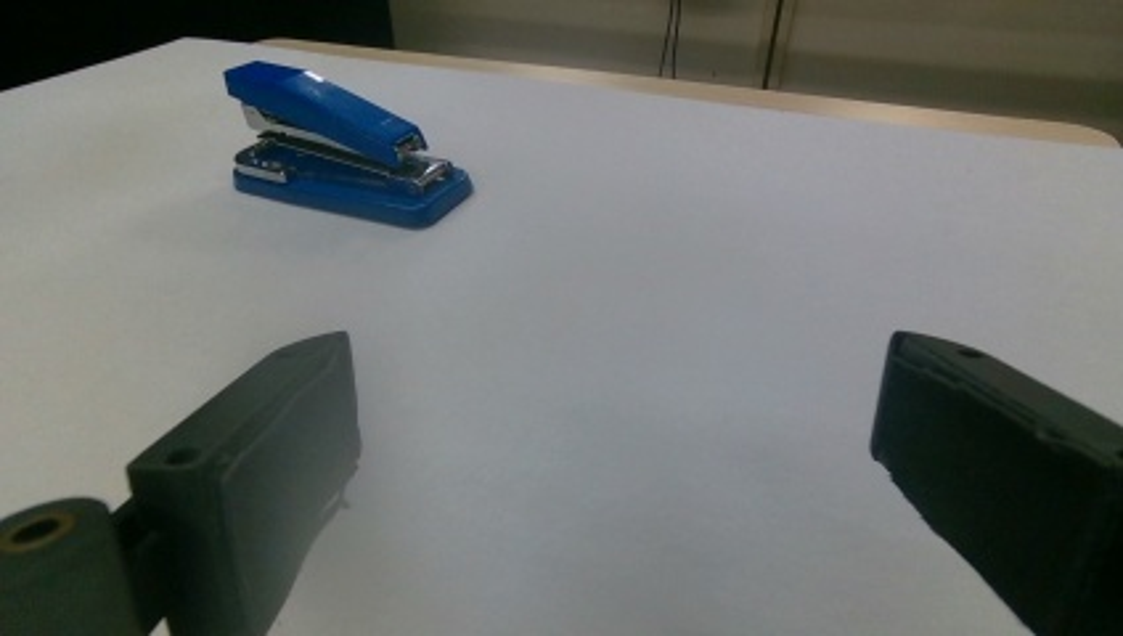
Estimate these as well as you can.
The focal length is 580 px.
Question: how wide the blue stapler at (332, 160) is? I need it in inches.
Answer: 2.3 inches

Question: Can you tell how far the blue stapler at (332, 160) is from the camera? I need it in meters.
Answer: 0.292 meters

